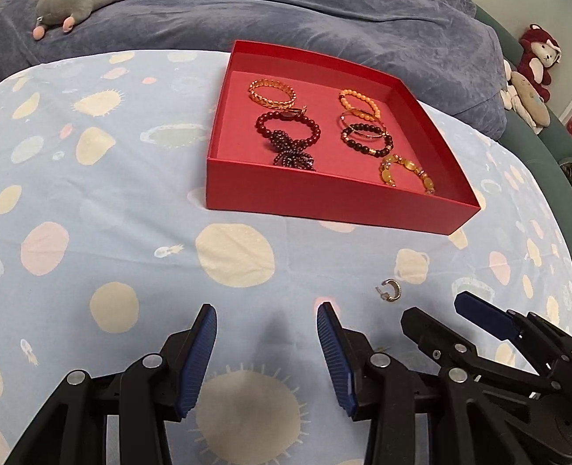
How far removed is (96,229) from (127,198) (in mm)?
35

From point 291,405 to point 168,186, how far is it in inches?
6.95

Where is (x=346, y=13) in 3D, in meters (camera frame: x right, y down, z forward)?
(0.279, -0.923, 0.848)

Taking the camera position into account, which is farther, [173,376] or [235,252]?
[235,252]

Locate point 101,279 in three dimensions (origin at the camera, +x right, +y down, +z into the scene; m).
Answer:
(-0.119, 0.030, 0.145)

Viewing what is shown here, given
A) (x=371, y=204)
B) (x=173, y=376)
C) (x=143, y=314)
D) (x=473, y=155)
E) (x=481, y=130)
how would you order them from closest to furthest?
(x=173, y=376)
(x=143, y=314)
(x=371, y=204)
(x=473, y=155)
(x=481, y=130)

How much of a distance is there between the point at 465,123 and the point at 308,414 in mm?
1175

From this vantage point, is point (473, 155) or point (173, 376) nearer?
point (173, 376)

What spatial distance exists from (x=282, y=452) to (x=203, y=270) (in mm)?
126

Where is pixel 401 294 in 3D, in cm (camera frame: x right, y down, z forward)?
(9.1, 4.8, 19.6)

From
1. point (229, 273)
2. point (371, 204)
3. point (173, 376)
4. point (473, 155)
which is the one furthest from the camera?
point (473, 155)

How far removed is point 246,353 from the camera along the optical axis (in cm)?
14.8

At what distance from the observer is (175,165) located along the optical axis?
0.207 m

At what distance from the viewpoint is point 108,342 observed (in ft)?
0.415

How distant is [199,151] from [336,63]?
0.233 meters

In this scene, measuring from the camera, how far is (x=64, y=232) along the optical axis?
151 mm

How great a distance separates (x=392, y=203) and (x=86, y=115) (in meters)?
0.310

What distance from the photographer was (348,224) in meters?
0.218

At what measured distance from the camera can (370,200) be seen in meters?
0.192

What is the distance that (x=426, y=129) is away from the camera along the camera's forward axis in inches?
11.21

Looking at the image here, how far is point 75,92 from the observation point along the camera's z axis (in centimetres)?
23.4

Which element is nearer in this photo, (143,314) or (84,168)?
(143,314)

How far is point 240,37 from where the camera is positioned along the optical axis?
62.9 centimetres
